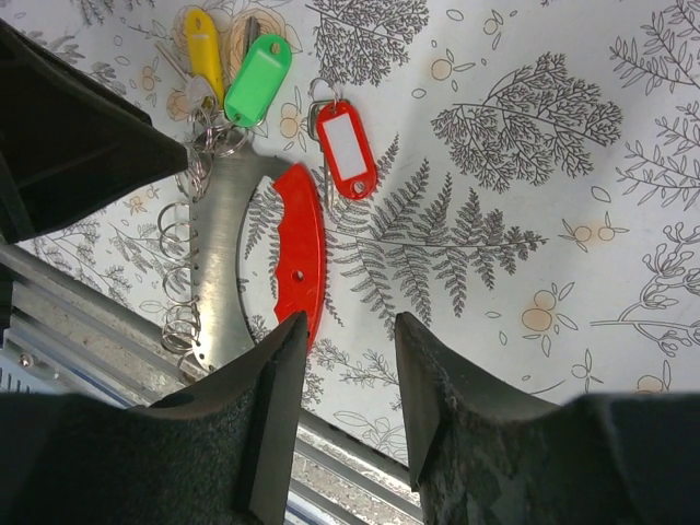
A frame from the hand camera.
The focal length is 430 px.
- which one's closer to the fingertips, the red-tagged key at 339,125 or the green-tagged key at 252,93?
- the red-tagged key
- Please determine whether the yellow-tagged key at 200,32 is within 40 centimetres of the gripper's fingertips in straight-line distance. (yes/no)
- yes
